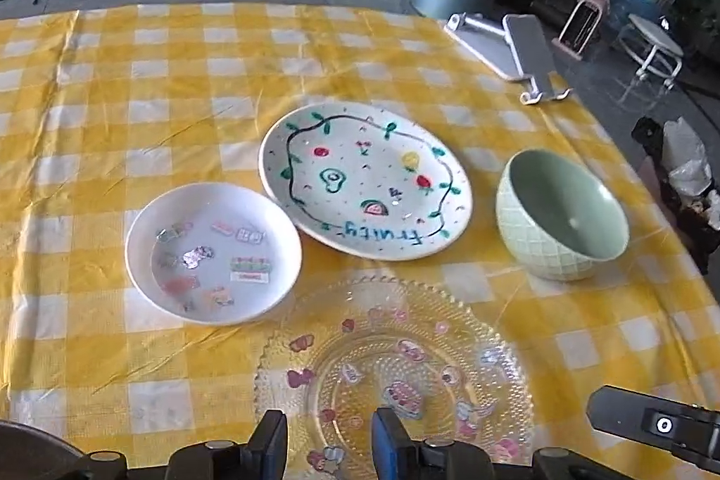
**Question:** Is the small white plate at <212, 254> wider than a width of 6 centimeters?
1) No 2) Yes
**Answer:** 2)

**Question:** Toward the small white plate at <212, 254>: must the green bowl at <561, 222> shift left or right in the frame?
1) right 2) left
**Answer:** 2)

